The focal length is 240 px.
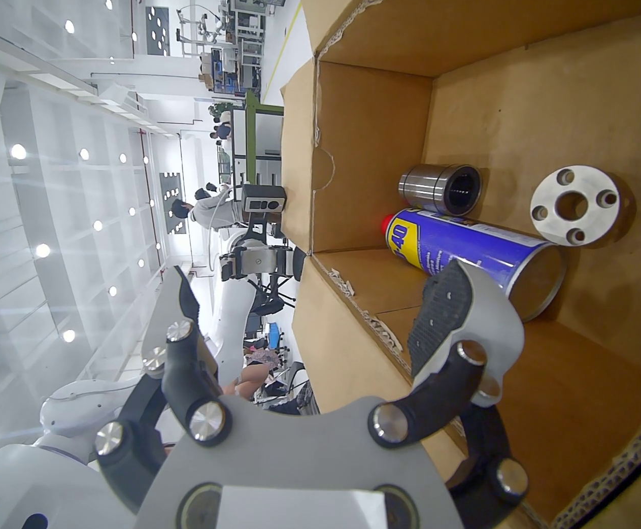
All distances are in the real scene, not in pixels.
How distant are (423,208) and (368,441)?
266mm

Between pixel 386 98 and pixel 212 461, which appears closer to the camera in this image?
pixel 212 461

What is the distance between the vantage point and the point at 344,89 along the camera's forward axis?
24.9cm

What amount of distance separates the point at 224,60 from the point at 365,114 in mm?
6595

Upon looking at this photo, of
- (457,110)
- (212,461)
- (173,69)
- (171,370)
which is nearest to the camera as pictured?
(212,461)

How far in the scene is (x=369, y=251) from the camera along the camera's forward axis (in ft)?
1.091

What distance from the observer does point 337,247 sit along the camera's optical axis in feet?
1.048

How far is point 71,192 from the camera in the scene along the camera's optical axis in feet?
13.249

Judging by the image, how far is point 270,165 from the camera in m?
1.887

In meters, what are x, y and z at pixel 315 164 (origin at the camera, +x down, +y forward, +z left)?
(-0.112, 0.272, 0.007)

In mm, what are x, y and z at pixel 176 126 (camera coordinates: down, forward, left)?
(-3553, 5859, 3741)

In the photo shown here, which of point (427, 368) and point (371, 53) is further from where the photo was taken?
point (371, 53)

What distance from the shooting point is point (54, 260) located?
146.68 inches

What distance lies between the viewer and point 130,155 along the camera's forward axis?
5.521 metres

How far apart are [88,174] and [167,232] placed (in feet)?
7.180

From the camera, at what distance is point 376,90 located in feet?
0.855

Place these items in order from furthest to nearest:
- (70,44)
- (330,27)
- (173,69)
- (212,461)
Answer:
(173,69)
(70,44)
(330,27)
(212,461)

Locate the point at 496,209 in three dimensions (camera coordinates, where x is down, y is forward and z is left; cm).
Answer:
(-5.1, 22.7, -16.6)

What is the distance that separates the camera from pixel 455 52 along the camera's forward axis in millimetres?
210

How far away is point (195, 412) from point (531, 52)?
321 mm

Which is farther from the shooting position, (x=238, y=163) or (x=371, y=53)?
(x=238, y=163)

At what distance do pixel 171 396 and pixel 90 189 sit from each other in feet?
21.499

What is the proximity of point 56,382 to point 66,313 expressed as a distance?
1.158 metres
